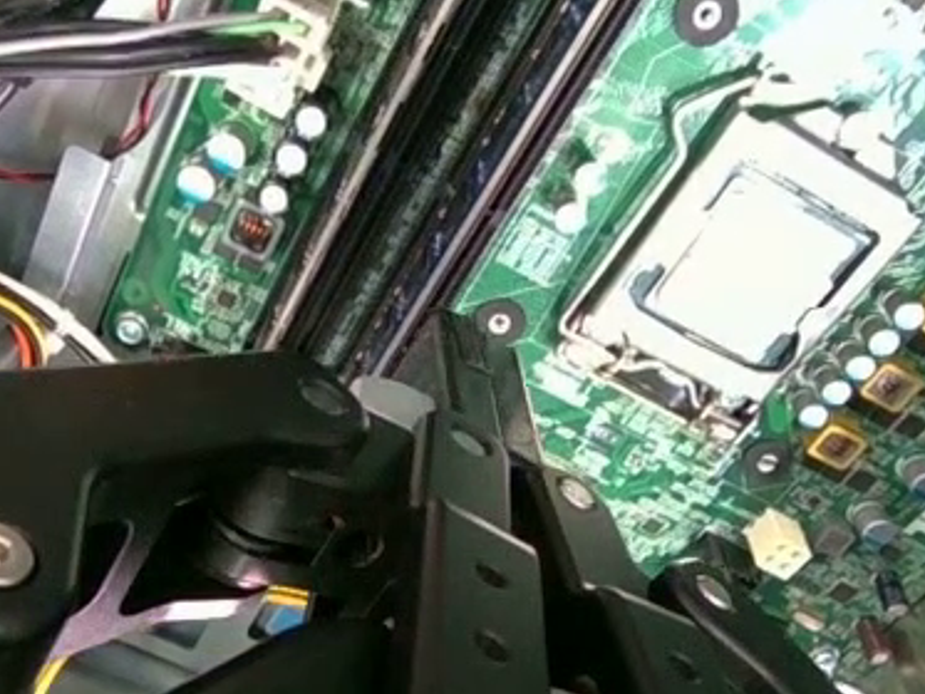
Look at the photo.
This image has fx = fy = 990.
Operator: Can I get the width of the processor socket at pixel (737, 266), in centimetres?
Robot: It's about 6.5 cm across.
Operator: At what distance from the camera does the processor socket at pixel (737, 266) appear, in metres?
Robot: It's about 0.205 m away.
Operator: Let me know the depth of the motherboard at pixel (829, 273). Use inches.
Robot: The motherboard at pixel (829, 273) sits about 8.1 in away.
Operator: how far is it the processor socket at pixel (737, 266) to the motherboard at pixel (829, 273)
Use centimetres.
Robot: About 1.9 cm apart.
